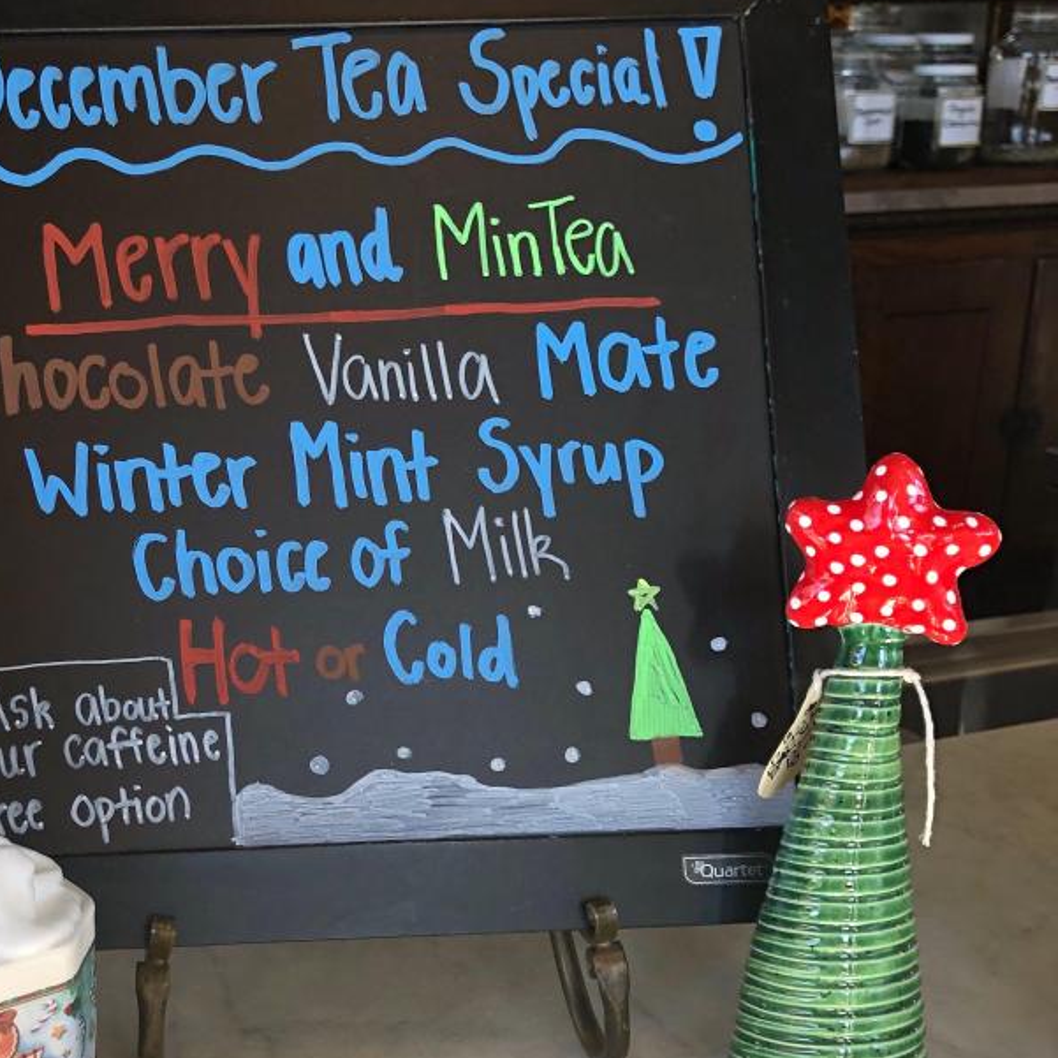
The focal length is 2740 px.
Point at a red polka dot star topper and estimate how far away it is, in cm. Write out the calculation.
Location: (888, 555)
Opposite edges: (807, 557), (997, 550)
Size in pixels = √((997 − 807)² + (557 − 550)²) = 190 px
Physical size ≈ 6.9 cm
Distance from the camera = focal length × physical size ÷ size in pixels = 2740 × 6.9 ÷ 190 = 99.5 cm
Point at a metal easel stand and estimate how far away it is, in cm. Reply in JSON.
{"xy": [597, 977], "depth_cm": 107.7}
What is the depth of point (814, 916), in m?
1.004
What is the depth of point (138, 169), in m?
1.104
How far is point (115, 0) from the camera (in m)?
1.109
